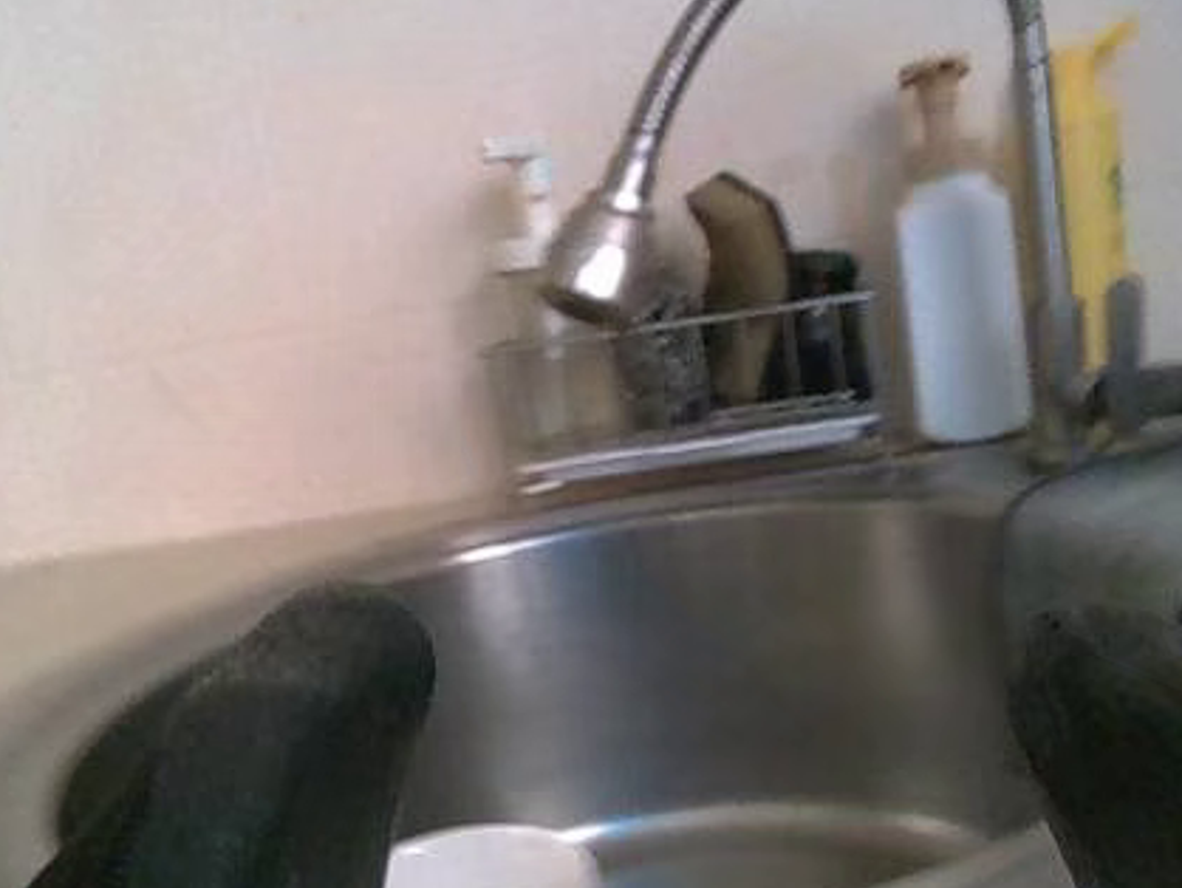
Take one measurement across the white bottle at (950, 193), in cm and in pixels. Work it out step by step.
Real span ≈ 19.0 cm
Edge pixels: (936, 62), (977, 438)
Span in pixels = √((977 - 936)² + (438 - 62)²) = 378 px
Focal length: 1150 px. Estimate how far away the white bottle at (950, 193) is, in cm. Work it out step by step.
Depth = focal length · real span / span in pixels = 1150 · 19.0 / 378 = 57.8 cm
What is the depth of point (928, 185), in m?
0.58
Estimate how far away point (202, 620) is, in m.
0.50
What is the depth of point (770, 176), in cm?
63.3
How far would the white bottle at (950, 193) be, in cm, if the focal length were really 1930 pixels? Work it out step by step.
Depth = focal length · real span / span in pixels = 1930 · 19.0 / 378 = 97.0 cm
